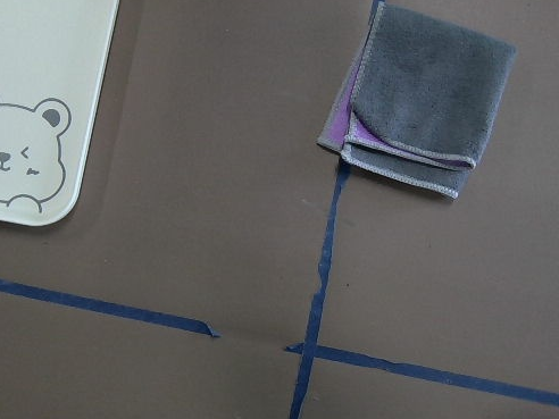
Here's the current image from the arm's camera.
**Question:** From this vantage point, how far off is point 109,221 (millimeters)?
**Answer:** 445 mm

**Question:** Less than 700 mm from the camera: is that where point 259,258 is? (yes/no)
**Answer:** Yes

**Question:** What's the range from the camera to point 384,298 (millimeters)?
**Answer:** 423 mm

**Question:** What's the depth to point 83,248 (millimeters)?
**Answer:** 443 mm

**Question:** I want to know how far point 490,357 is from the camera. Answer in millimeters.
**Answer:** 412 mm

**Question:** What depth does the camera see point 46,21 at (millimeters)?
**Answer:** 470 mm

